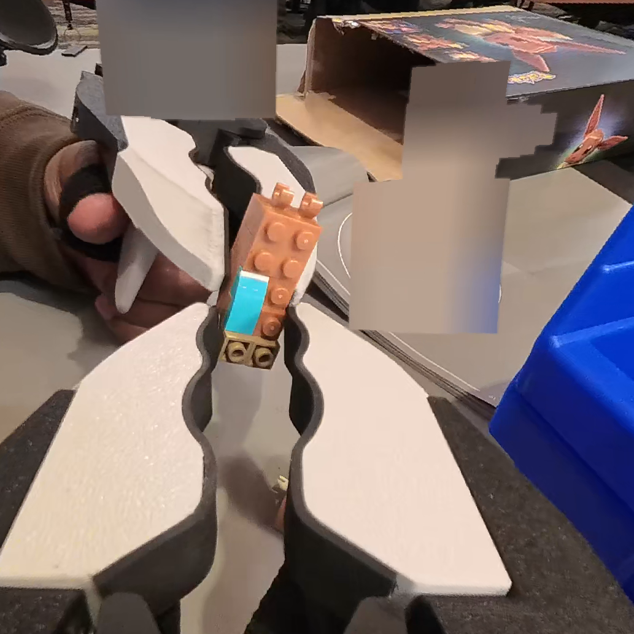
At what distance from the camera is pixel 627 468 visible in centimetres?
15.9

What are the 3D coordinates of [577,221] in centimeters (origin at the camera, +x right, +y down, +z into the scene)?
(19.8, -7.1, 42.1)

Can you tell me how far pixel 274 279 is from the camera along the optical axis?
12.9cm

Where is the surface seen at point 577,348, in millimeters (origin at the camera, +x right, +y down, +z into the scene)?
(84, 12, 176)

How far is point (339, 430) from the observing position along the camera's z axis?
8.7 cm

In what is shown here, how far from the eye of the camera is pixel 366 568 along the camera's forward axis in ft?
0.215

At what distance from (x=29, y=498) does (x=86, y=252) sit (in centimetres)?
16.0

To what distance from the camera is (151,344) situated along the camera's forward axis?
10.3 cm

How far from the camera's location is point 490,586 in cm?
6.5

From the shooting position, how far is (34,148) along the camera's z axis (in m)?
0.253

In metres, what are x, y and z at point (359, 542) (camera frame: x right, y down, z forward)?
(0.005, 0.032, 0.068)

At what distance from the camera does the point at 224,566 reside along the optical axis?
176 millimetres

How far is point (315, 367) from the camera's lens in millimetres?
102
